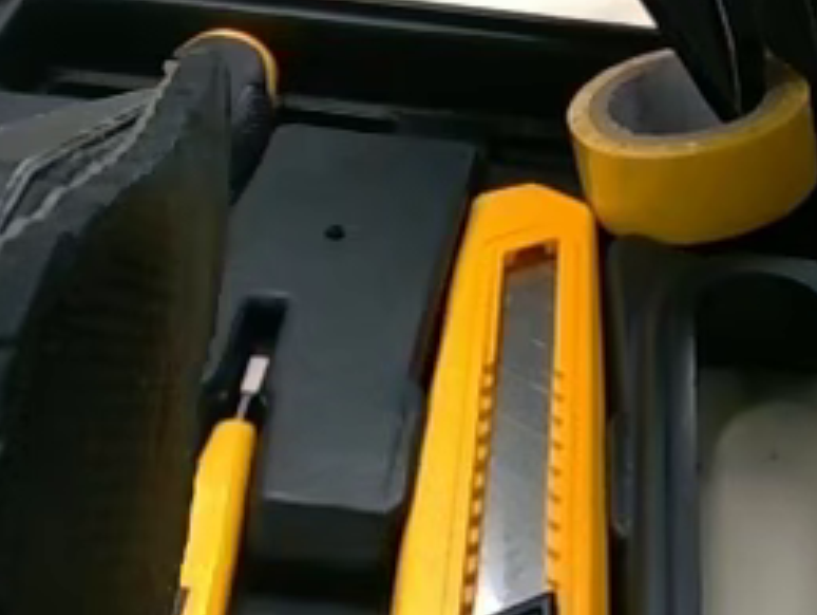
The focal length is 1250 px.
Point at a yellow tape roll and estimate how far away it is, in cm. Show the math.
Pixel: (672, 175)
Edges: (574, 147), (815, 147)
Size in pixels = 815 - 574 = 241 px
Physical size: about 4.3 cm
Distance = focal length * physical size / size in pixels = 1250 * 4.3 / 241 = 22.3 cm
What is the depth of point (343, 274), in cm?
21.6
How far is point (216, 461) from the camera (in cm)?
18.6
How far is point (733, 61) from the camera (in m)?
0.225
